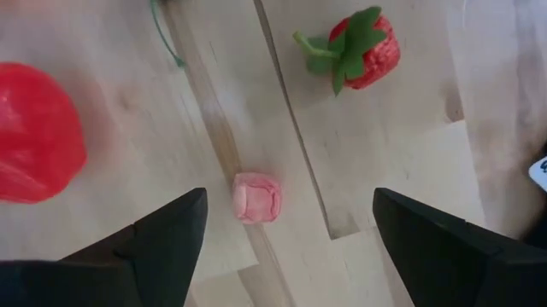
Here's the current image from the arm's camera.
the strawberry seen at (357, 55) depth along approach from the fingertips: 2 cm.
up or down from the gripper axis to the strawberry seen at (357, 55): Up.
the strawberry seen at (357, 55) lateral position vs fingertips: Right by 2 cm.
